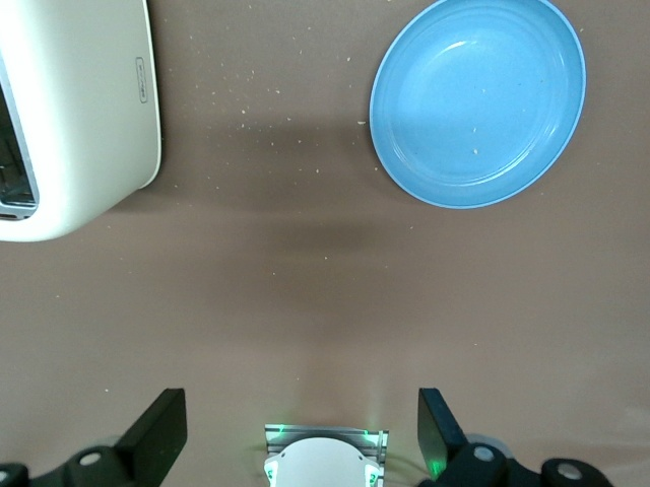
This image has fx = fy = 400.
- tool tip to the white toaster along axis: 0.116 m
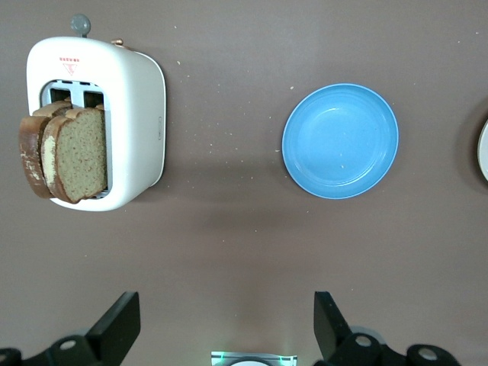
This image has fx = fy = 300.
- tool tip to the bread slice at (73, 149) along axis: 0.177 m
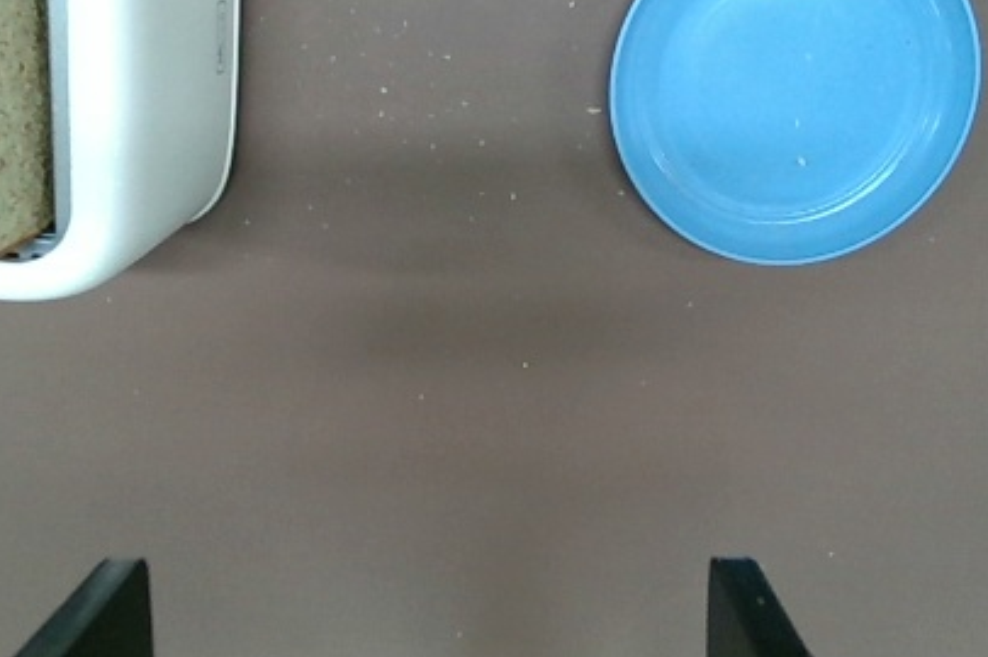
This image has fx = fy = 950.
- tool tip to the blue plate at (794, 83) along axis: 0.368 m
